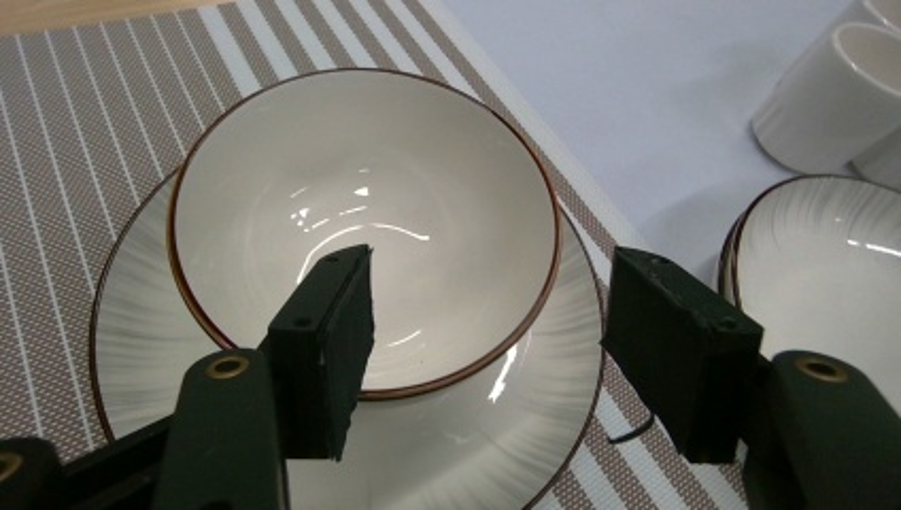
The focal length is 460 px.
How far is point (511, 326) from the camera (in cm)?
13.8
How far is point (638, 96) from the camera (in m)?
0.304
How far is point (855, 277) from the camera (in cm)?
23.8
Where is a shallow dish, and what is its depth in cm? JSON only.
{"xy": [462, 447], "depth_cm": 16.8}
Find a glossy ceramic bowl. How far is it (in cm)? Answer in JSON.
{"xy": [358, 158], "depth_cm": 18.8}
